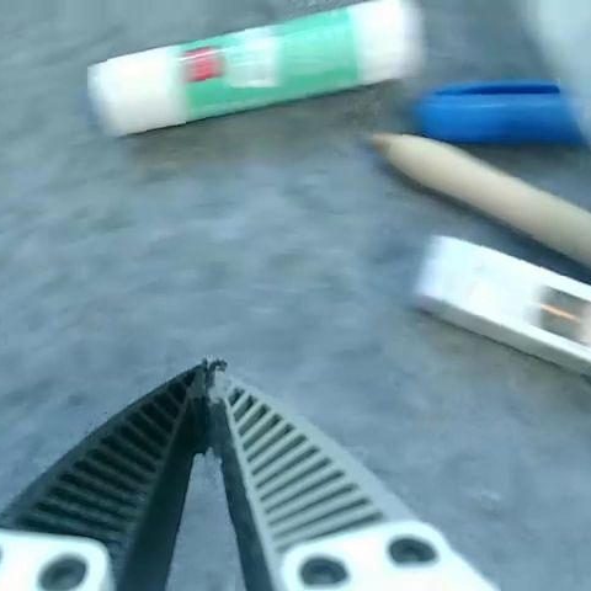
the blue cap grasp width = 1.6 cm
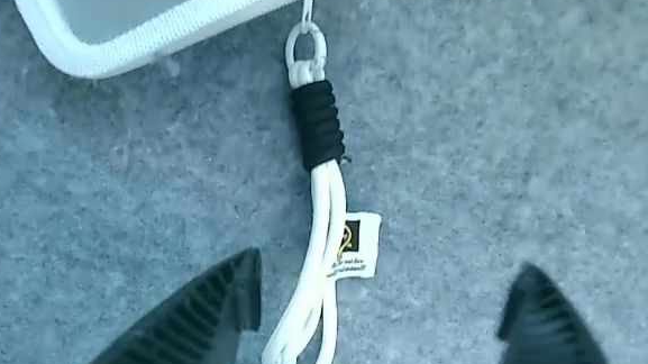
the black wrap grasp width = 1.6 cm
